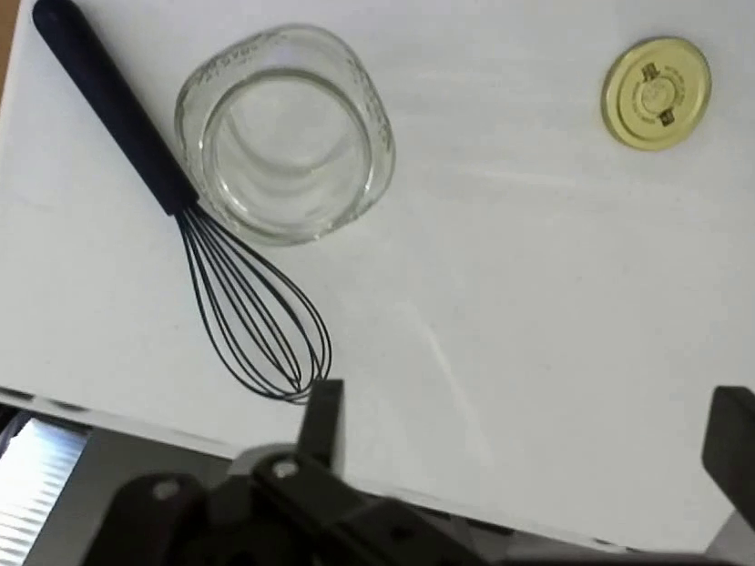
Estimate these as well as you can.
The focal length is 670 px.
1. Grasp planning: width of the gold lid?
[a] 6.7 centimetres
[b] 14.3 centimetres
[a]
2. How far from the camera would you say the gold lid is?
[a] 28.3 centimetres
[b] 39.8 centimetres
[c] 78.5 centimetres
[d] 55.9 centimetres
[b]
